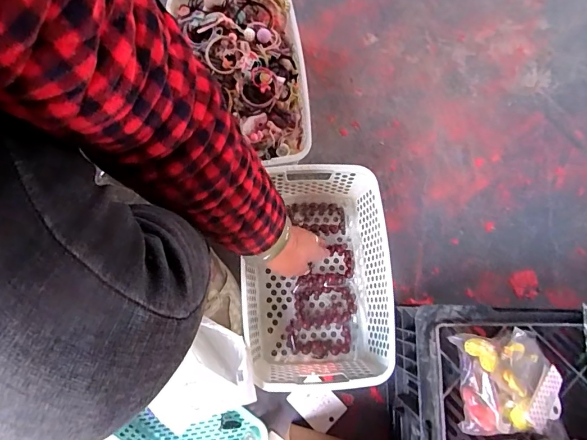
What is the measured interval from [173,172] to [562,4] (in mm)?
820

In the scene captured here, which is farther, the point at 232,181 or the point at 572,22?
the point at 572,22

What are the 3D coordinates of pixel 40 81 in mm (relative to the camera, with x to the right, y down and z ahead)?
(-107, -59, 172)

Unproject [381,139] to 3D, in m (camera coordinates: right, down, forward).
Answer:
(0.150, -0.137, 0.690)

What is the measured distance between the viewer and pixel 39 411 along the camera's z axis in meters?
0.174

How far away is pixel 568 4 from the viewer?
75.7 centimetres

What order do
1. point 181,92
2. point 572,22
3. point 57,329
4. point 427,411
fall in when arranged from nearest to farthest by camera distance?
1. point 57,329
2. point 181,92
3. point 427,411
4. point 572,22

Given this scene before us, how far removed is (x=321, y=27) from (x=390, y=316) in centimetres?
51.9

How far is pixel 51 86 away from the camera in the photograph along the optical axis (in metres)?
0.178

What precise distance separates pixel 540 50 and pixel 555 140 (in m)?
0.172

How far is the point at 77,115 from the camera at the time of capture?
0.206 m

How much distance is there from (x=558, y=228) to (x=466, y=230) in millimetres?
156

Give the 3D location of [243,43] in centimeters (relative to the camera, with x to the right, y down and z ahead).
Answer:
(-7.2, -25.3, 58.1)

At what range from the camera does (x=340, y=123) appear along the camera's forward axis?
2.295ft

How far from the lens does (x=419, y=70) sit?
718 millimetres

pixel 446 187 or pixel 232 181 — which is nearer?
pixel 232 181

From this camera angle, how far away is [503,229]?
2.156ft

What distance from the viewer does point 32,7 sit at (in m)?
0.138

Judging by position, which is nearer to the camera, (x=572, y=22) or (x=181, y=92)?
(x=181, y=92)

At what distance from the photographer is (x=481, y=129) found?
2.262 ft

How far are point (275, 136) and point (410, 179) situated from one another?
0.240 metres

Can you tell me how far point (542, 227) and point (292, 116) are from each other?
0.446 m

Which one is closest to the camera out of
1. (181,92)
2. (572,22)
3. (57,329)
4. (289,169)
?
(57,329)
